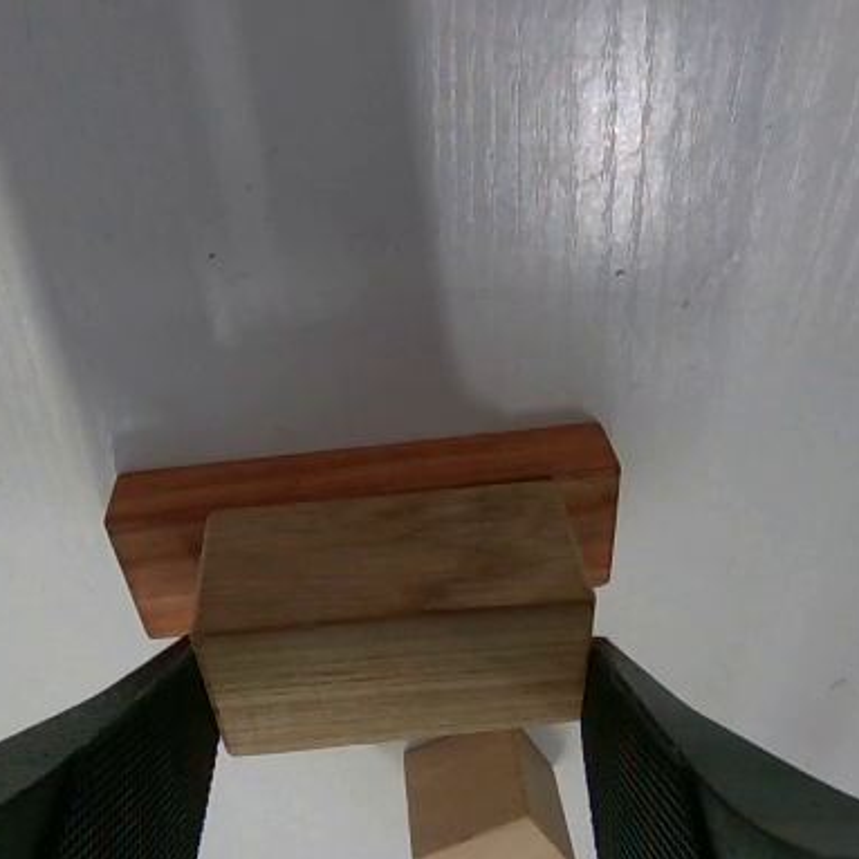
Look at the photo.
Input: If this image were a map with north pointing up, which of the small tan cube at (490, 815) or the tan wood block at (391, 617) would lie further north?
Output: the tan wood block
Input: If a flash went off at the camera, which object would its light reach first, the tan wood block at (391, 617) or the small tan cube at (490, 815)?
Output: the tan wood block
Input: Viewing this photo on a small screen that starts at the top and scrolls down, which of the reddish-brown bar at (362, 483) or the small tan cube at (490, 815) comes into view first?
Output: the reddish-brown bar
